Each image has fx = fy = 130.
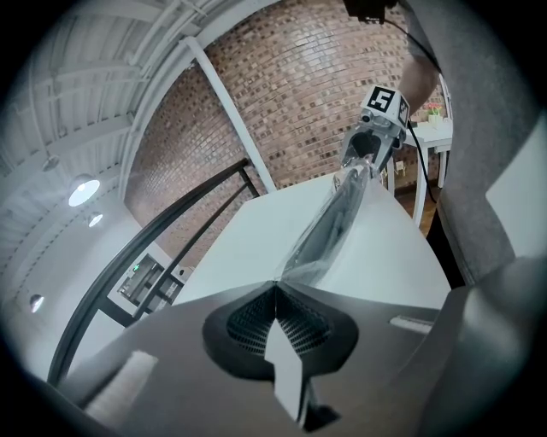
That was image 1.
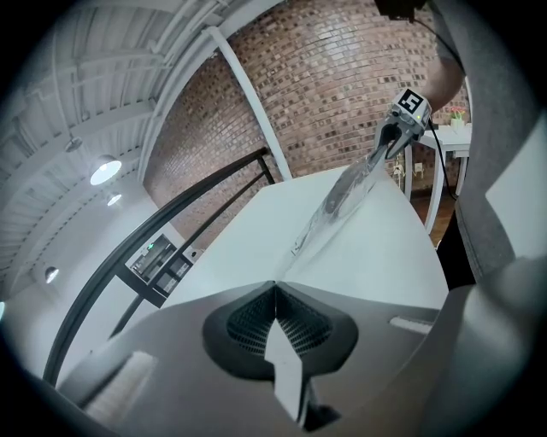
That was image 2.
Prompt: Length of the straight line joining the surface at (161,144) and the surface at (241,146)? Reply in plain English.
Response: The vector from the surface at (161,144) to the surface at (241,146) has a length of 213.3 cm.

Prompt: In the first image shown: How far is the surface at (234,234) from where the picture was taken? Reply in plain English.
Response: The estimated depth of the surface at (234,234) from the camera is 47.4 cm.

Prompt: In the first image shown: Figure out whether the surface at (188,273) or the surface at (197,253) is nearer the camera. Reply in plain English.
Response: Looking at the surface at (197,253) and the surface at (188,273), the camera sits closer to the surface at (197,253).

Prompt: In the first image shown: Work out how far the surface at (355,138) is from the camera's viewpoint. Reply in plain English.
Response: In camera coordinates, the surface at (355,138) has a depth of 23.7 cm.

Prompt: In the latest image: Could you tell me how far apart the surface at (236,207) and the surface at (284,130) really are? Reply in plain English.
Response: The Euclidean distance from the surface at (236,207) to the surface at (284,130) measures 153.8 cm.

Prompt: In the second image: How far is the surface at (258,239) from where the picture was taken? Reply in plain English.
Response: From where the picture was taken, the surface at (258,239) is about 36.6 cm away.

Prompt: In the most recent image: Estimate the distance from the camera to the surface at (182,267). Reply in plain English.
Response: By my estimate, the surface at (182,267) is 492.8 cm from the camera.

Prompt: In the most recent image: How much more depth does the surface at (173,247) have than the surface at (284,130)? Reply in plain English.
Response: The extra depth of the surface at (173,247) over the surface at (284,130) is 355.8 cm.

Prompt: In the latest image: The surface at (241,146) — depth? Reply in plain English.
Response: Seen from the camera, the surface at (241,146) lies at a depth of 149.7 cm.

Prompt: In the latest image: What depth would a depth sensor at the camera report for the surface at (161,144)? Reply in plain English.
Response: Measured from the camera, the surface at (161,144) is 202.3 cm away.

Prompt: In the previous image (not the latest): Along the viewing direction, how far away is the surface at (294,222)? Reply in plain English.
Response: By my estimate, the surface at (294,222) is 36.5 cm from the camera.

